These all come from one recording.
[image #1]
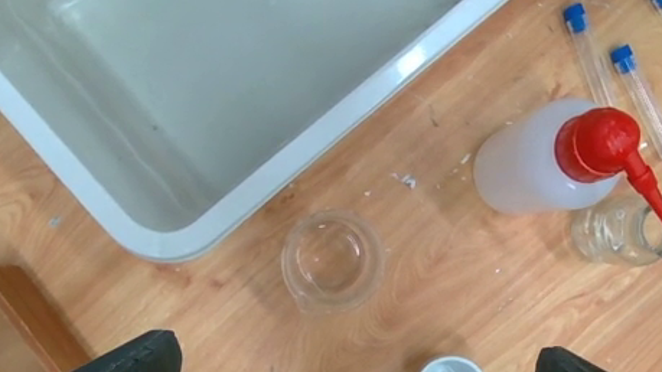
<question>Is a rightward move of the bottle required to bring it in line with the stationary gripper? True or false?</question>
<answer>False</answer>
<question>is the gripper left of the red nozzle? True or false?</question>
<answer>True</answer>
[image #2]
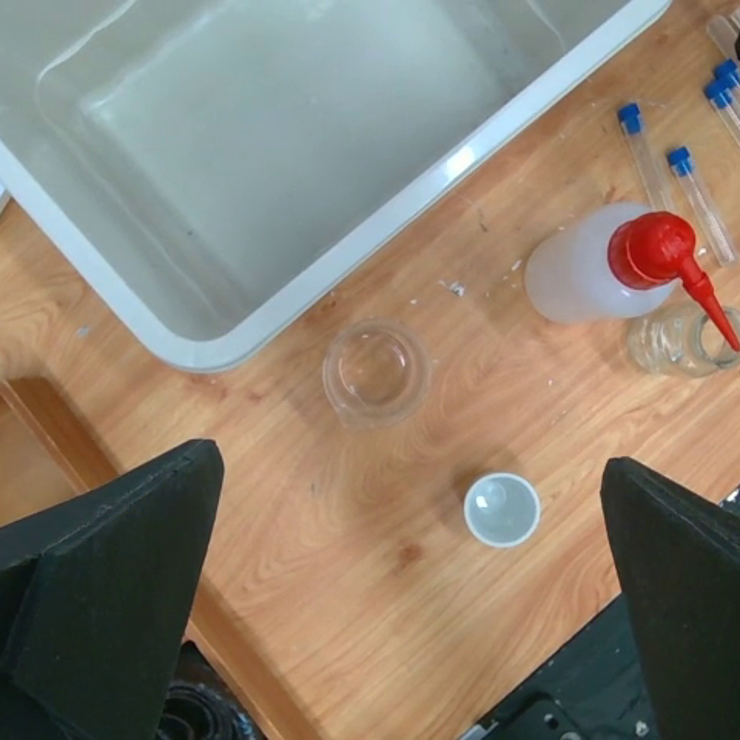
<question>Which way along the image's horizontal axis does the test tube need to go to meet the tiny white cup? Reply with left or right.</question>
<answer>Left</answer>
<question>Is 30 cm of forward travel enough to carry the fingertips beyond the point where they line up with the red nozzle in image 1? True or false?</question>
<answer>True</answer>
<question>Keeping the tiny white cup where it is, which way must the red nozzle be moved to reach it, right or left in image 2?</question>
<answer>Left</answer>
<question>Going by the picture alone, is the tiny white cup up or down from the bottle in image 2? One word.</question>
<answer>Down</answer>
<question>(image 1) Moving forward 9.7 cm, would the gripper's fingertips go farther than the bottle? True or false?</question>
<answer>False</answer>
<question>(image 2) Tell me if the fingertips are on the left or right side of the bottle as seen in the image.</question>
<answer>Left</answer>
